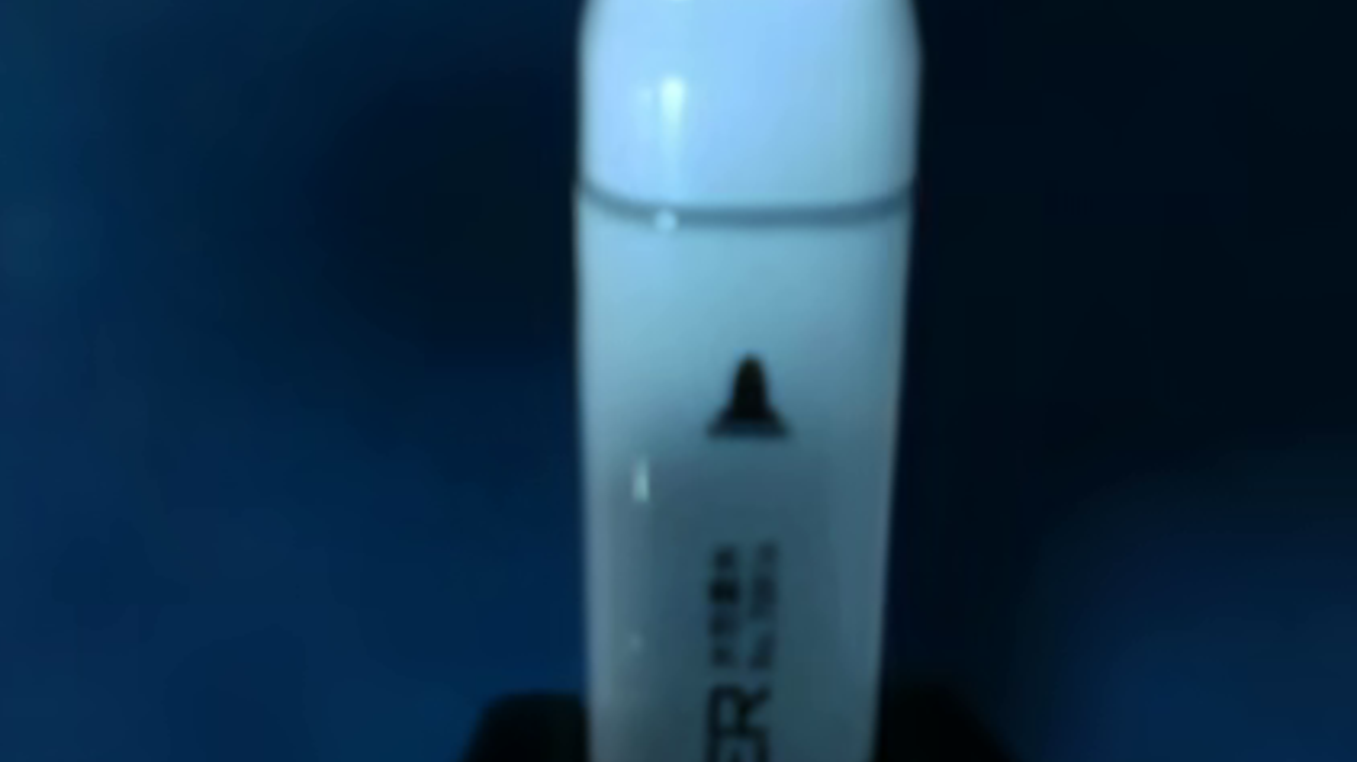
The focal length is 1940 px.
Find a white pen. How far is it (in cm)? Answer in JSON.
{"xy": [747, 33], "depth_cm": 8.5}
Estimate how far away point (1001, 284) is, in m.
0.16
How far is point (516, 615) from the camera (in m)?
0.17
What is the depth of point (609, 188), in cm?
9.1
